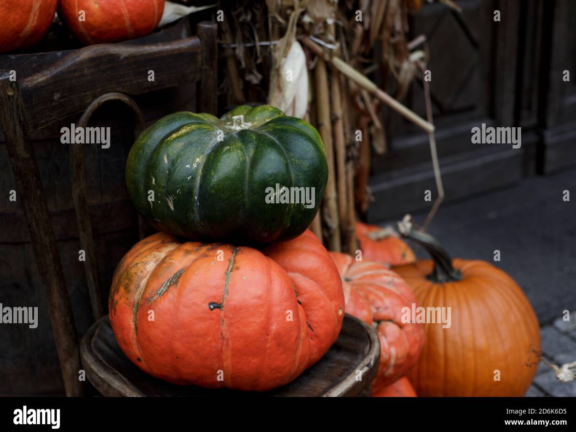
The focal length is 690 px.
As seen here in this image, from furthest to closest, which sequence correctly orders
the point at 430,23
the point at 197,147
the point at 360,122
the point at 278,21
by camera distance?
the point at 430,23, the point at 360,122, the point at 278,21, the point at 197,147

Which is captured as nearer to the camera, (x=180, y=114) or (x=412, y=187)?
(x=180, y=114)

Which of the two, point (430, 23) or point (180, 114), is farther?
point (430, 23)

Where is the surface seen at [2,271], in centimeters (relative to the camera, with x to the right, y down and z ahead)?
(-81, 16, 197)

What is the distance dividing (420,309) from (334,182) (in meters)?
0.61

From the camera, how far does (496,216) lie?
14.0 ft

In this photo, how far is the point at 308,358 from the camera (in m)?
1.73

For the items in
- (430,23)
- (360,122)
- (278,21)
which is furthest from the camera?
(430,23)

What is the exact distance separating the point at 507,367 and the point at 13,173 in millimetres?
1826

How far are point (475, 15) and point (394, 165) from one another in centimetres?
103

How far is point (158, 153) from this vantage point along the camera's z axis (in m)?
1.71

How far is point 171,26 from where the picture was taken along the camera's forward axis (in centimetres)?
229

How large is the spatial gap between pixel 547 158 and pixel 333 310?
11.1 feet

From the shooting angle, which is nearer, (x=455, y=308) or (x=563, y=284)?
(x=455, y=308)

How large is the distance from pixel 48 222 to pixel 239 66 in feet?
3.56

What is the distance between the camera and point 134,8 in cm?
197

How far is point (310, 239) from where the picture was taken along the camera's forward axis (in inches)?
74.2

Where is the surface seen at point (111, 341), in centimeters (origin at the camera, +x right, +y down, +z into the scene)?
(-48, 34, 189)

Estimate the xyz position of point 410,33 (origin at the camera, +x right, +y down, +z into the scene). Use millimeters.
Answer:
(687, -1027, 3875)

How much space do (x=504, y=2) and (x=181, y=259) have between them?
328 centimetres

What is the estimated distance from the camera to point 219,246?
1.68 metres

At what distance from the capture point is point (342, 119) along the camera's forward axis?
2.80 meters

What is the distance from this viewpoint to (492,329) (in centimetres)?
255
